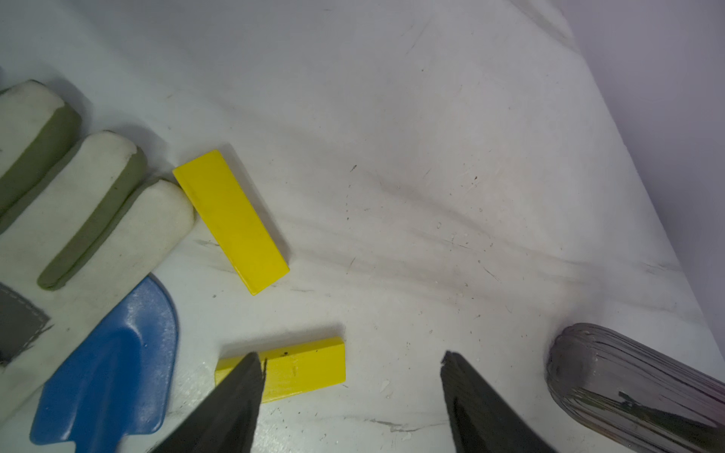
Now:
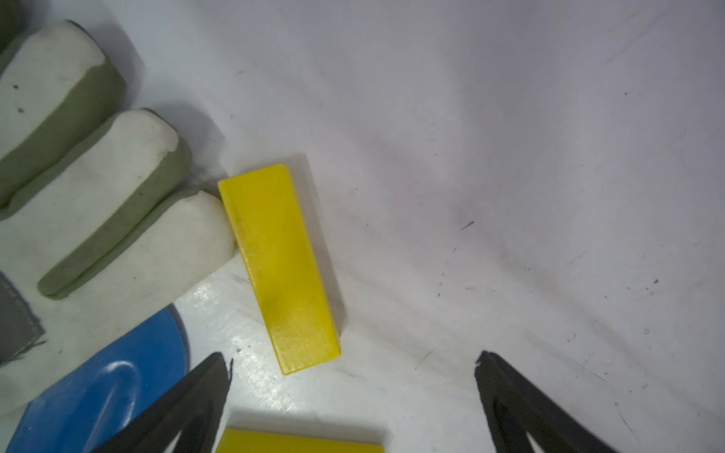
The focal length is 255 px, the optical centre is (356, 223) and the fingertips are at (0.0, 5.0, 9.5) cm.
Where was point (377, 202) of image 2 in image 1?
[289, 166]
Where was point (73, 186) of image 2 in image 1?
[56, 196]
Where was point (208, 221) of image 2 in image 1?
[170, 199]
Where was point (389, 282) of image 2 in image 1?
[312, 218]
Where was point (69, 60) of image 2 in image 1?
[38, 106]
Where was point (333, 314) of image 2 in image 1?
[280, 250]
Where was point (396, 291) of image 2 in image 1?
[319, 223]
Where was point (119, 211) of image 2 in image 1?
[100, 205]
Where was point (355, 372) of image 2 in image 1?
[305, 287]
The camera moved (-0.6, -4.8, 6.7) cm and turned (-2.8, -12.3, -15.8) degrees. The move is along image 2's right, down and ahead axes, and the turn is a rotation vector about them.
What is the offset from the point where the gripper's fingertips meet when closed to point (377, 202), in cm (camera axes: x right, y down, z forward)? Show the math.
Match in image 1: (289, 166)
Lens distortion: small
Corrected for the turn = (289, 166) rotated by (2.8, 12.3, 15.8) degrees = (363, 146)
Shift in y = 146 - 202 = -56 px
Pixels from centre = 146 - 223 = -77 px
Depth = (focal length * move down - pixels from centre * move ahead) / shift = (255 * (-4.8) - (-77) * 6.7) / (-56) = (-1224 - (-515.9)) / (-56) = -708.1 / (-56) = 12.6 cm
Right of the camera = (x - centre x) * depth / focal length = (377 - 356) * 12.6 / 255 = 1.0 cm
Down from the camera = (y - centre y) * depth / focal length = (202 - 223) * 12.6 / 255 = -1.0 cm
From the fingertips = (right, down, depth) - fingertips = (1.0, -1.0, 12.6) - (0.0, 5.0, 9.5) = (1.0, -6.0, 3.1) cm
Between the fingers? no
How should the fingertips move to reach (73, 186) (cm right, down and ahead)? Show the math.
Match in image 1: (56, 196)
Lens distortion: small
Corrected for the turn = (56, 196) rotated by (2.8, 12.3, 15.8) degrees = (174, 129)
Shift in x = 174 - 73 = 101 px
Pixels from centre = 174 - 356 = -182 px
Depth = (focal length * move right - pixels from centre * move ahead) / shift = (255 * (-0.6) - (-182) * 6.7) / 101 = (-153 - (-1219.4)) / 101 = 1066.4 / 101 = 10.6 cm
Right of the camera = (x - centre x) * depth / focal length = (73 - 356) * 10.6 / 255 = -11.8 cm
Down from the camera = (y - centre y) * depth / focal length = (186 - 223) * 10.6 / 255 = -1.5 cm
From the fingertips = (right, down, depth) - fingertips = (-11.8, -1.5, 10.6) - (0.0, 5.0, 9.5) = (-11.8, -6.5, 1.1) cm
Between the fingers? no
